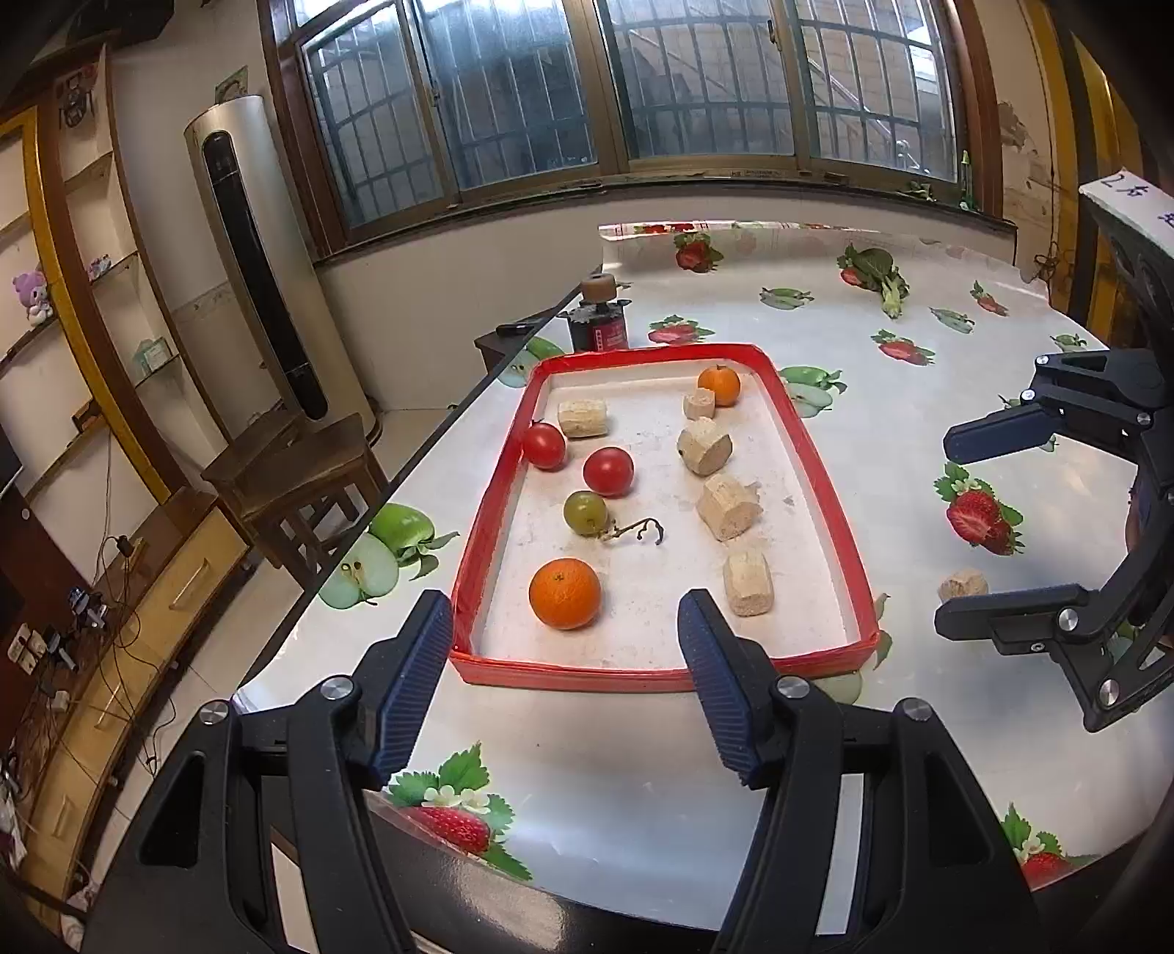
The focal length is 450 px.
- Judging sizes from this photo as if everything were the same distance away, would you overestimate or underestimate the size of the wooden stool at (294, 478) relative to the green grape at (585, 512)?
A. underestimate
B. overestimate
- A. underestimate
- In the camera view, does sliding the green grape at (585, 512) toward the wooden stool at (294, 478) mean moving it left or right?
A. right
B. left
- B. left
- A tray lid slides in from the camera's right side. Which is hidden last: the green grape at (585, 512) or the wooden stool at (294, 478)?
A. the wooden stool
B. the green grape
- A. the wooden stool
